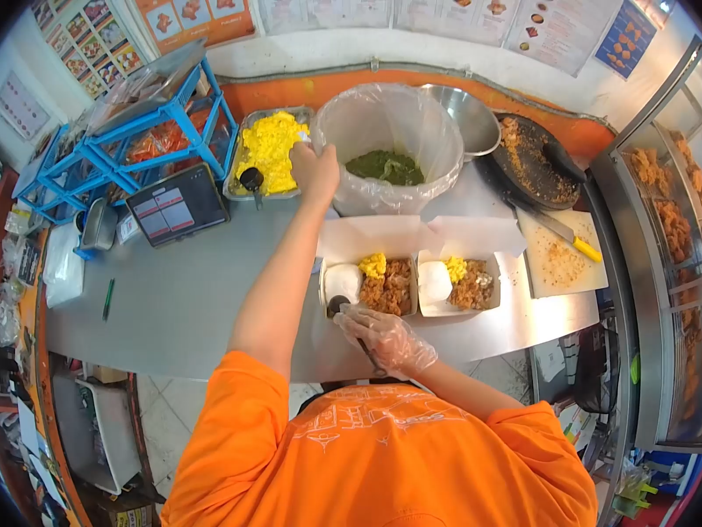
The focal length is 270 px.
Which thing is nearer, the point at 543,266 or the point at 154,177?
the point at 543,266

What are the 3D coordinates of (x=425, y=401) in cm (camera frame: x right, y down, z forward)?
(9.7, 18.0, 31.0)

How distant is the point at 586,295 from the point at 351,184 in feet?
2.316

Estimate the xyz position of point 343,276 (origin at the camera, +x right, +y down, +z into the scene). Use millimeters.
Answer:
(-14, 25, 524)

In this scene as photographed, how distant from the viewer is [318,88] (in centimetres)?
64.1

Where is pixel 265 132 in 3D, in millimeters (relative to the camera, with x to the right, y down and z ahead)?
(-217, -333, 605)

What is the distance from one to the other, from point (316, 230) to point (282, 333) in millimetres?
141

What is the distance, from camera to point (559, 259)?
1.850 feet

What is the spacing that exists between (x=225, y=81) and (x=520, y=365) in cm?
181.8

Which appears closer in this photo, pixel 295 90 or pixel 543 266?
pixel 543 266

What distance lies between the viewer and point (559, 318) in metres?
0.579

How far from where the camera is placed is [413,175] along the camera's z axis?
0.599m

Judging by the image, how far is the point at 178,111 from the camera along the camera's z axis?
1.200ft

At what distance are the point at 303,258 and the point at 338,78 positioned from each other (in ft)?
1.863

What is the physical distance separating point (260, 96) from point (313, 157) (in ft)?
1.539

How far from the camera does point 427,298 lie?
52.5cm

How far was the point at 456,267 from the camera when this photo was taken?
0.552 meters

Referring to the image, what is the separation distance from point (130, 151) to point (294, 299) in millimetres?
614

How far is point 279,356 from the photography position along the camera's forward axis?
0.305 m

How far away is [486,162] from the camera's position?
661 mm
